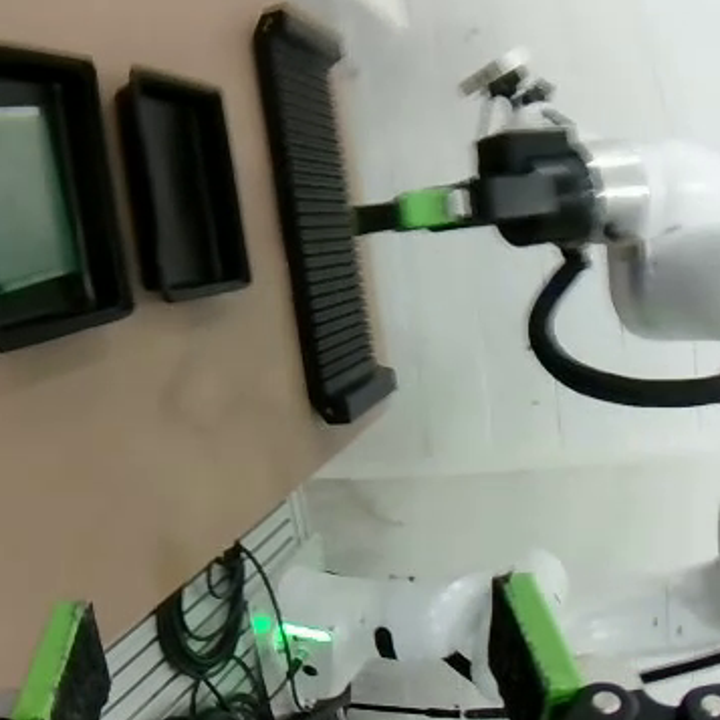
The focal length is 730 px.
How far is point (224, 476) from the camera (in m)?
0.649
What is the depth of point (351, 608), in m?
0.946
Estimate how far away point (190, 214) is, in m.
0.624
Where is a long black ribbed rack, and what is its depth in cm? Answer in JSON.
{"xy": [347, 382], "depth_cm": 87.0}
